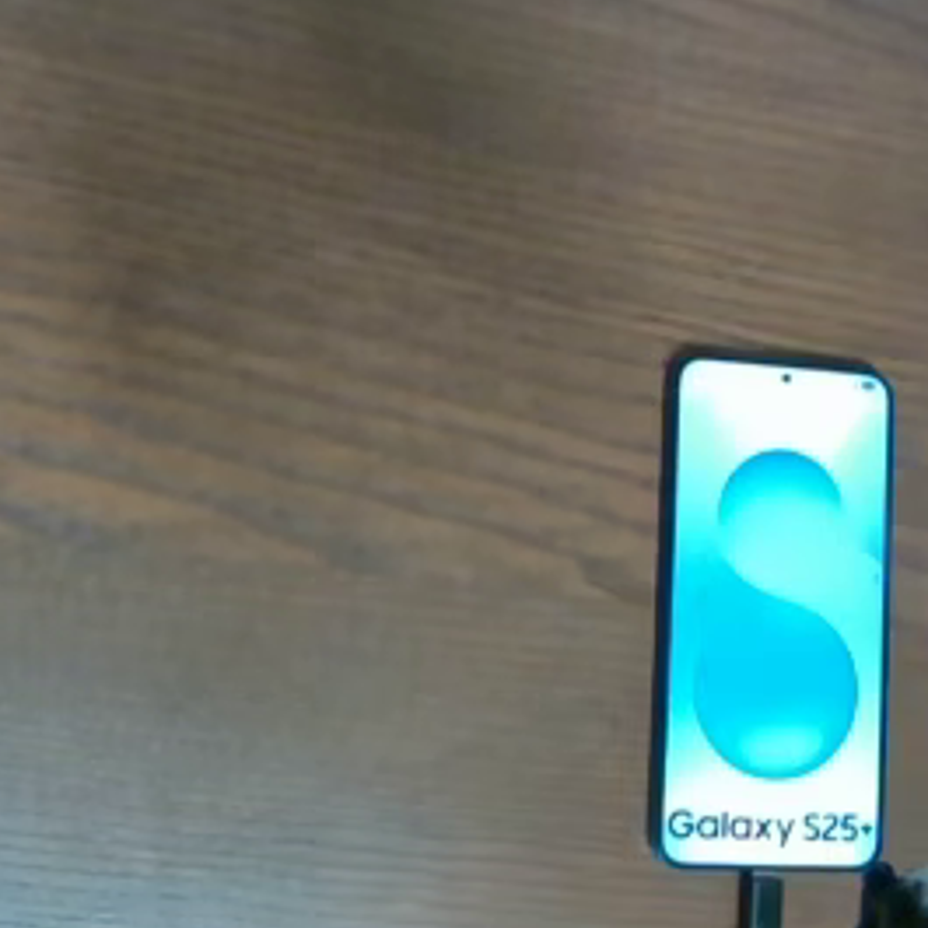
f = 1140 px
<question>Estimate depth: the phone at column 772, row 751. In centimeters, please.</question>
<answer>Looks like 35.0cm.</answer>
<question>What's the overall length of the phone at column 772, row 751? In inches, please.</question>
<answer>Looks like 6.2in.</answer>
